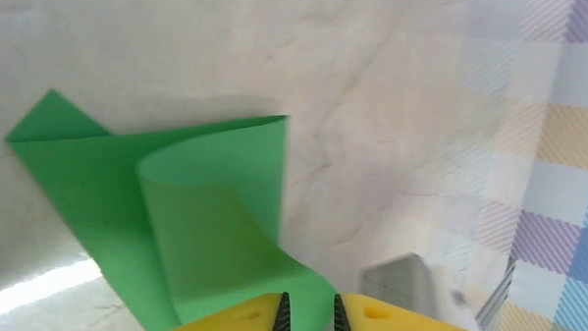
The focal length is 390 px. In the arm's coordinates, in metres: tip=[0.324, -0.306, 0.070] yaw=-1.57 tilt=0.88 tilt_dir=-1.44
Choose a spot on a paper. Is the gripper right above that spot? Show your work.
Paper: at (196, 206)
Spot straight below the gripper: (194, 245)
Offset right in the image ≈ 0.003 m
Offset up in the image ≈ 0.012 m
Image right, in the arm's axes = (cos(yaw), sin(yaw)) = (cos(-1.57), sin(-1.57)) = (0.001, -1.000)
Image up, in the arm's axes = (-sin(yaw), cos(yaw)) = (1.000, 0.001)
Move = offset right × image right + offset up × image up = 0.003 × (0.001, -1.000) + 0.012 × (1.000, 0.001) = (0.012, -0.003) m
Goal = tip + move = (0.324, -0.306) + (0.012, -0.003) = (0.336, -0.309) m
Length of the move = √(0.012² + (-0.003)²) = 0.012 m
Lined up (within 0.02 m)? 0.012 < 0.02, so yes
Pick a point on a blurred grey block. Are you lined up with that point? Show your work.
Blurred grey block: at (398, 282)
Spot straight below the gripper: (194, 245)
Offset right in the image ≈ 0.048 m
Offset up in the image ≈ -0.019 m
Image right, in the arm's axes = (cos(yaw), sin(yaw)) = (cos(-1.57), sin(-1.57)) = (0.001, -1.000)
Image up, in the arm's axes = (-sin(yaw), cos(yaw)) = (1.000, 0.001)
Move = offset right × image right + offset up × image up = 0.048 × (0.001, -1.000) + (-0.019) × (1.000, 0.001) = (-0.019, -0.048) m
Goal = tip + move = (0.324, -0.306) + (-0.019, -0.048) = (0.305, -0.354) m
Length of the move = √((-0.019)² + (-0.048)²) = 0.052 m
Lined up (within 0.02 m)? 0.052 ≥ 0.02, so no
